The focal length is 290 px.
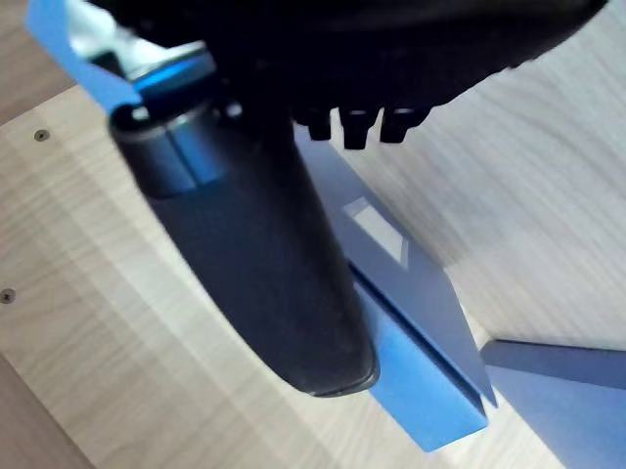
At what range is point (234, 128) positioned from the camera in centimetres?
4.9

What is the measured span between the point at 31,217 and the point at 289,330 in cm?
34.7

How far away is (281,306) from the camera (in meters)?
0.073

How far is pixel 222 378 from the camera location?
28.9cm

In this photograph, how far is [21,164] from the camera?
292 mm

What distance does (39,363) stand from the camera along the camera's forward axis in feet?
0.879

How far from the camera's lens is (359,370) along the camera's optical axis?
101 mm

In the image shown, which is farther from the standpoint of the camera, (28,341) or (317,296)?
(28,341)

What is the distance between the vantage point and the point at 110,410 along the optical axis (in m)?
0.269

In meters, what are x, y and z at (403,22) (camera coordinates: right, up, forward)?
(0.012, 0.030, 0.042)

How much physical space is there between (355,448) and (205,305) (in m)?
0.208

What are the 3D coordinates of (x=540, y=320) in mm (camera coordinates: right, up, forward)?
(196, -74, 260)

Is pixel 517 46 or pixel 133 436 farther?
pixel 133 436

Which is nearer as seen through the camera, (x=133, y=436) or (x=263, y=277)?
(x=263, y=277)

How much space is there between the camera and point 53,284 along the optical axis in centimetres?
28.1

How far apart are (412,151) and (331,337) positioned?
0.645 feet

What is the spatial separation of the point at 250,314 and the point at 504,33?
73 mm
